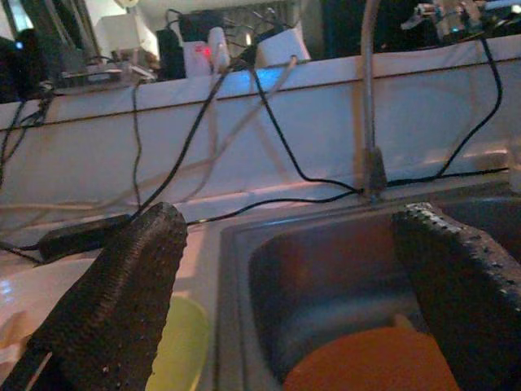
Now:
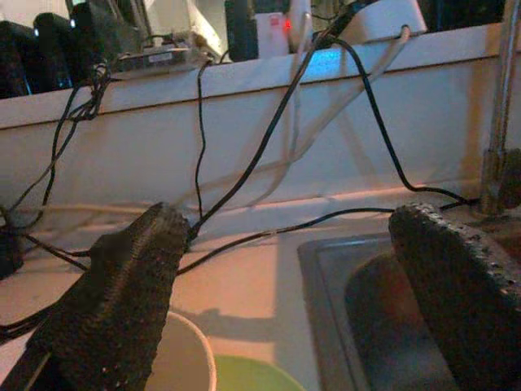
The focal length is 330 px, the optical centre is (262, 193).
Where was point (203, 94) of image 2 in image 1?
[138, 107]
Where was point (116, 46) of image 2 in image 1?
[61, 65]
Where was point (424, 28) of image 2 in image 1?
[308, 58]
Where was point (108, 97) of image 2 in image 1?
[54, 109]
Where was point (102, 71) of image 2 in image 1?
[48, 87]
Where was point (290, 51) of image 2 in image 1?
[210, 73]
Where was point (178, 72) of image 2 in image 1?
[116, 89]
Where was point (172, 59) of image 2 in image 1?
[110, 79]
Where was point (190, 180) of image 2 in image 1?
[128, 180]
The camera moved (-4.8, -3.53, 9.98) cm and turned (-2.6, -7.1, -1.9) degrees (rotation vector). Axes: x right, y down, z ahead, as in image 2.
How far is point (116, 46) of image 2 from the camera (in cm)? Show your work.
Match in image 1: (61, 65)
Lens distortion: small
With the camera's turn undone = (61, 65) rotated by (2.6, 7.1, 1.9) degrees = (115, 51)
Parallax in y = 51 − 46 = 5 px, too small to triangulate
Depth by eye ≈ 50.7 cm
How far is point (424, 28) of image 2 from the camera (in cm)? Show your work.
Match in image 1: (308, 58)
Lens distortion: small
With the camera's turn undone = (308, 58) rotated by (2.6, 7.1, 1.9) degrees = (357, 39)
Parallax in x = 357 − 424 = -67 px
Pixels from centre = 357 − 262 = 95 px
Depth = (focal length × move right − pixels from centre × move ahead) ÷ parallax = (330 × (-4.8) − 95 × 9.98) ÷ (-67) = (-1584 − 948.1) ÷ (-67) = -2532.1 ÷ (-67) = 37.8 cm
